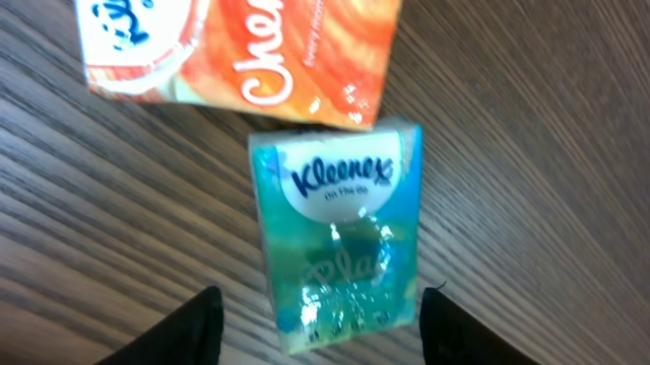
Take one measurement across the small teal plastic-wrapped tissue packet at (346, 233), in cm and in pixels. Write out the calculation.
True size ≈ 5.0 cm
Edge pixels: (264, 245), (418, 224)
Size in the image = √((418 - 264)² + (245 - 224)²) = 155 px
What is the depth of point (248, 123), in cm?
11.1
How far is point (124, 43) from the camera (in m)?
0.071
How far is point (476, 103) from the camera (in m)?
0.129
